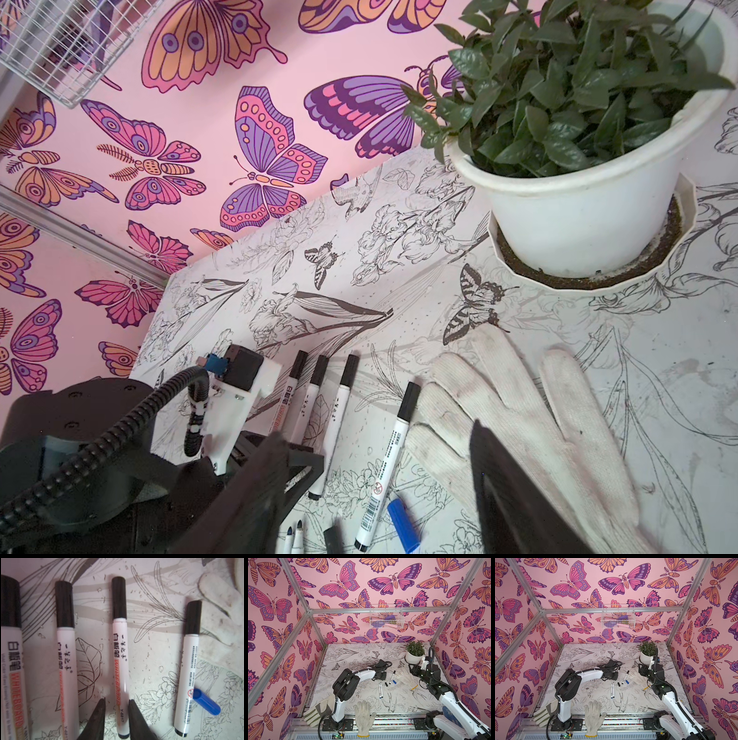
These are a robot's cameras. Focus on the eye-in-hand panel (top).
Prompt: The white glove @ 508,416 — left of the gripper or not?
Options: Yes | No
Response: No

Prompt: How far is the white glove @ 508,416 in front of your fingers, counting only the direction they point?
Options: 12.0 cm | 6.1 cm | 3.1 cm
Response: 12.0 cm

